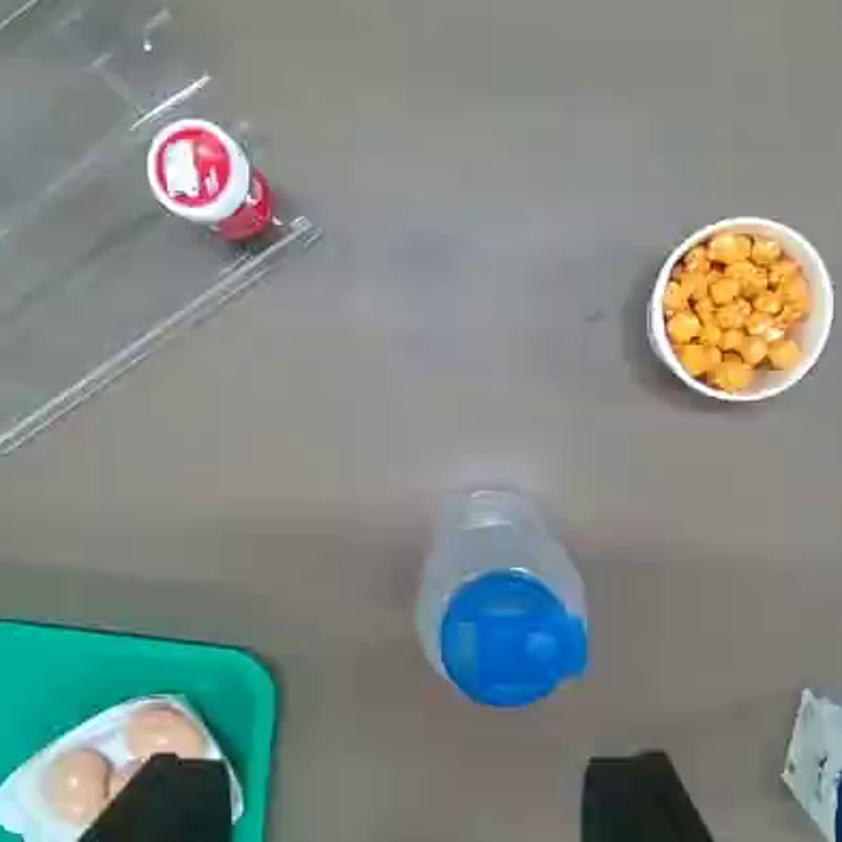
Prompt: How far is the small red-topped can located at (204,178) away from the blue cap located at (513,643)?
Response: 12.6 inches.

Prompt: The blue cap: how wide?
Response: 2.5 inches.

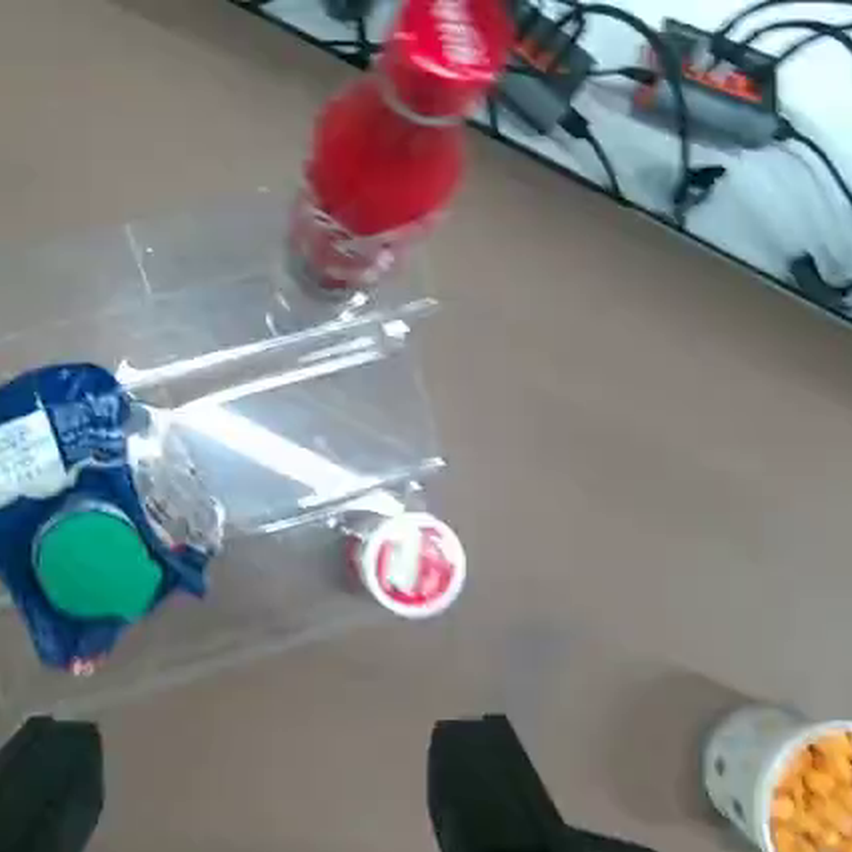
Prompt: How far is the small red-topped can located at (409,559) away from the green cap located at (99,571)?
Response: 8.7 inches.

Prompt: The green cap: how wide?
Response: 1.4 inches.

